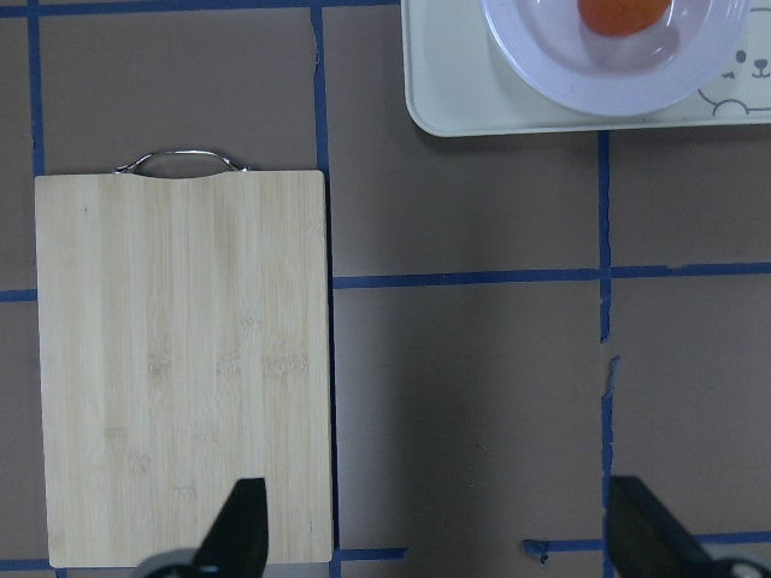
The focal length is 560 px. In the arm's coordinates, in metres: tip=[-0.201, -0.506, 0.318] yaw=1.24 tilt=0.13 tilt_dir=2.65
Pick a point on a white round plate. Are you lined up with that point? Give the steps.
White round plate: pixel (633, 75)
Spot straight below the gripper: (399, 361)
Gap right in the picture ≈ 0.206 m
Gap up in the picture ≈ 0.242 m
Picture right, in the arm's axes = (cos(yaw), sin(yaw)) = (cos(1.24), sin(1.24)) = (0.325, 0.946)
Picture up, in the arm's axes = (-sin(yaw), cos(yaw)) = (-0.946, 0.325)
Move = gap right · picture right + gap up · picture up = 0.206 · (0.325, 0.946) + 0.242 · (-0.946, 0.325) = (-0.162, 0.274) m
Goal = tip + move = (-0.201, -0.506) + (-0.162, 0.274) = (-0.363, -0.232) m
Length of the move = √((-0.162)² + 0.274²) = 0.318 m
Lined up (within 0.02 m)? 0.318 ≥ 0.02, so no
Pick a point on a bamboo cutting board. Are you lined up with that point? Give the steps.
Bamboo cutting board: pixel (183, 288)
Spot straight below the gripper: (399, 361)
Gap right in the picture ≈ -0.180 m
Gap up in the picture ≈ 0.067 m
Picture right, in the arm's axes = (cos(yaw), sin(yaw)) = (cos(1.24), sin(1.24)) = (0.325, 0.946)
Picture up, in the arm's axes = (-sin(yaw), cos(yaw)) = (-0.946, 0.325)
Move = gap right · picture right + gap up · picture up = -0.180 · (0.325, 0.946) + 0.067 · (-0.946, 0.325) = (-0.122, -0.149) m
Goal = tip + move = (-0.201, -0.506) + (-0.122, -0.149) = (-0.323, -0.655) m
Length of the move = √((-0.122)² + (-0.149)²) = 0.193 m
Lined up (within 0.02 m)? 0.193 ≥ 0.02, so no
